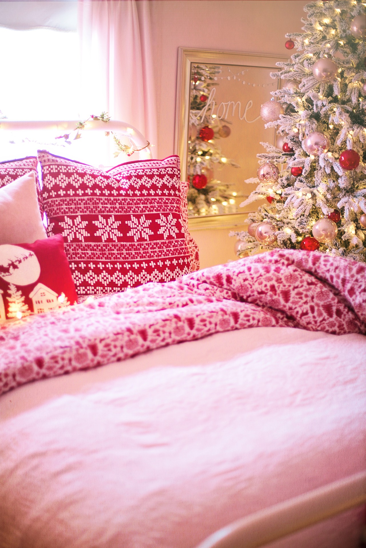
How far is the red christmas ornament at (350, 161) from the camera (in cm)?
196.6
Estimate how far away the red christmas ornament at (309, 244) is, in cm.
223.4
